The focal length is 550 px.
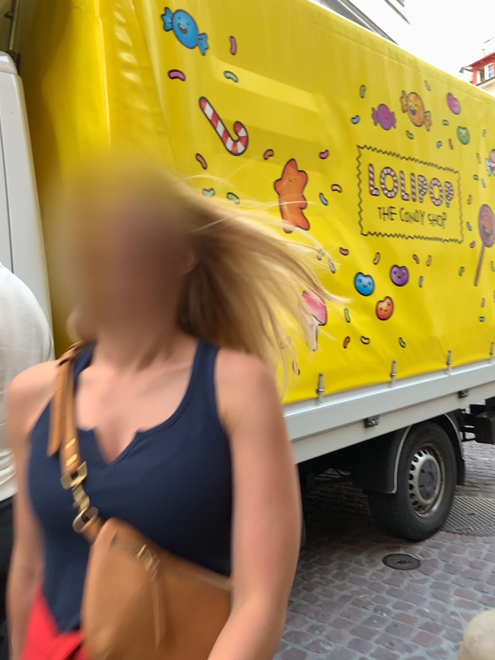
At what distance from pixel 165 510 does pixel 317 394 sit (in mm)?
1796

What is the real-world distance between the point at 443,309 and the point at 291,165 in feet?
4.62

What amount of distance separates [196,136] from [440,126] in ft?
6.23

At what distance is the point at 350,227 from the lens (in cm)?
265

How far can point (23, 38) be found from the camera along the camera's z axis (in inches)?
81.3

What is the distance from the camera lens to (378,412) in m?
2.83

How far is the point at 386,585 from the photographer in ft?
8.63

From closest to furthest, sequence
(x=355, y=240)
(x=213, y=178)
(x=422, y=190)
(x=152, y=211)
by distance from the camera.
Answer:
1. (x=152, y=211)
2. (x=213, y=178)
3. (x=355, y=240)
4. (x=422, y=190)

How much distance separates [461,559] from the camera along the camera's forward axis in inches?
114

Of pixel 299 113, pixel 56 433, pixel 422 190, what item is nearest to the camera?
pixel 56 433

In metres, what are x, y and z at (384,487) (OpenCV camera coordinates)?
(0.74, 0.87, 3.01)

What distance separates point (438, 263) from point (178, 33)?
195 centimetres

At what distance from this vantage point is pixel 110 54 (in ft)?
5.83

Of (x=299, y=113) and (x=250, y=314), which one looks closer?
(x=250, y=314)

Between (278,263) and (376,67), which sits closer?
(278,263)

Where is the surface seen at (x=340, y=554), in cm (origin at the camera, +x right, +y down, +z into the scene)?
(50, 124, 300)

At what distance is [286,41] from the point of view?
2375 millimetres

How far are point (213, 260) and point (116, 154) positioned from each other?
1.17 metres

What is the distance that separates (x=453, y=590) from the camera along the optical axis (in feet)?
8.47

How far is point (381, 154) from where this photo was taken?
283 cm

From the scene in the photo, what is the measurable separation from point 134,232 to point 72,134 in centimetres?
136

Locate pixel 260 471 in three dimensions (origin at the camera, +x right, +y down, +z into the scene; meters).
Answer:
(0.01, 0.18, 0.69)
